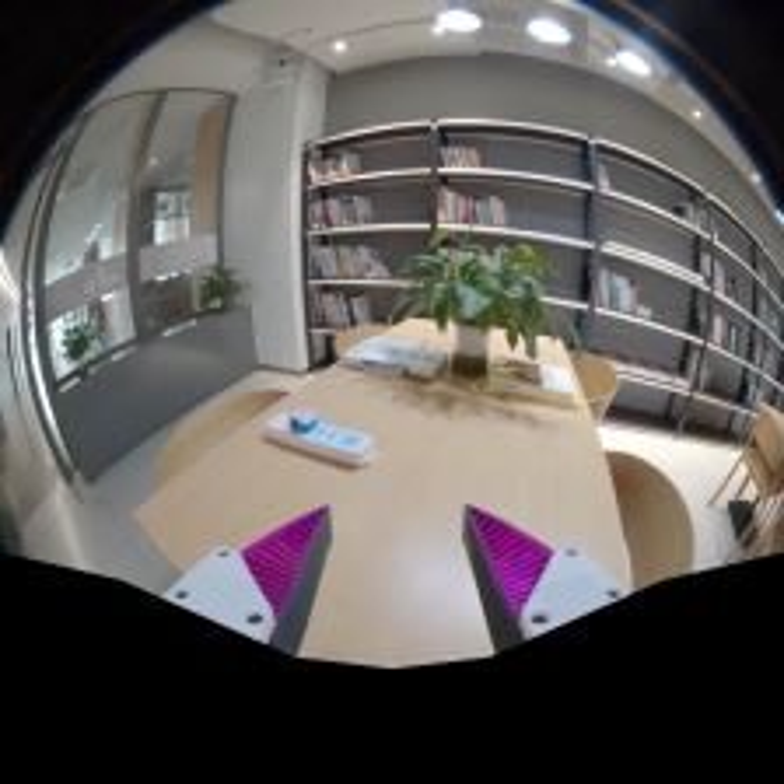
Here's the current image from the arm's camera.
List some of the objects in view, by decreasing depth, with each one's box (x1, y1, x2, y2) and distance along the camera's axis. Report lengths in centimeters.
1. green potted plant: [200, 266, 245, 312]; 221.0 cm
2. wooden chair: [332, 326, 388, 357]; 118.5 cm
3. wooden chair: [570, 354, 620, 424]; 93.9 cm
4. book: [340, 336, 448, 378]; 80.2 cm
5. book: [483, 357, 578, 410]; 67.0 cm
6. wooden chair: [154, 392, 287, 490]; 63.5 cm
7. white power strip: [266, 413, 378, 466]; 45.8 cm

